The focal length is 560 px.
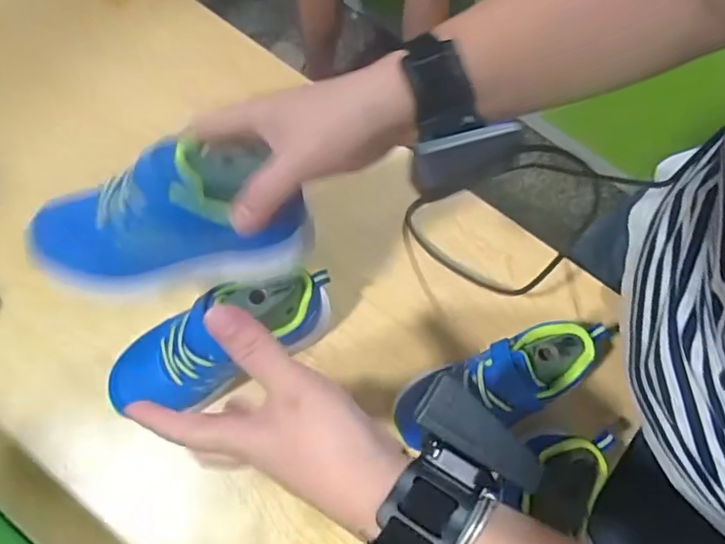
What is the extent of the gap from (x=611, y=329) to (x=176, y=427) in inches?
14.97

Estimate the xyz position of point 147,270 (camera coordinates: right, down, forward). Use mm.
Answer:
(-149, -1, 387)

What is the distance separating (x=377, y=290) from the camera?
1.672 feet

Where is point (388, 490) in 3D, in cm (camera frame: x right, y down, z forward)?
(1.2, 10.2, 26.1)

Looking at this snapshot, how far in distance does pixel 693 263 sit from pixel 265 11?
4.508 feet

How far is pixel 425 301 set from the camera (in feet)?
1.673

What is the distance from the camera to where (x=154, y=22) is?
1.929ft

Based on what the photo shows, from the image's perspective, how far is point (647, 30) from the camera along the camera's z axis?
32.7cm

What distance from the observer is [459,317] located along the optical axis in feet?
1.664

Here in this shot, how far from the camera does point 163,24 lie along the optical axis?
1.935ft

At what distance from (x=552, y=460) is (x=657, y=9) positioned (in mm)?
305

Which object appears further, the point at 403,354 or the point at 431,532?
the point at 403,354

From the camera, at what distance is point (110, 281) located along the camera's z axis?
386 mm

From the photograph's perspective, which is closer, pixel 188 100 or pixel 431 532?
pixel 431 532

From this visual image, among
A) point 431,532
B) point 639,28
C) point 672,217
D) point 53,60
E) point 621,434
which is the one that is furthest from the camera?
point 53,60

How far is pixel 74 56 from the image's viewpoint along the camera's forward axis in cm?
55.8

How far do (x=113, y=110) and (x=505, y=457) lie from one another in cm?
49.6

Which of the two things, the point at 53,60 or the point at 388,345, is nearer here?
the point at 388,345

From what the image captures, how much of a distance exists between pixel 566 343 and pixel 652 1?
0.769 ft

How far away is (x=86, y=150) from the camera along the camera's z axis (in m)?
0.546

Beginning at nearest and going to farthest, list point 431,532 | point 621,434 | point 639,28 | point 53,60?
point 431,532 → point 639,28 → point 621,434 → point 53,60

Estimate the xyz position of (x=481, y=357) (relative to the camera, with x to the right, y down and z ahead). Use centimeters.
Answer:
(9.4, 6.8, 44.0)

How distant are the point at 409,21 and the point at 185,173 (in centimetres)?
93.1
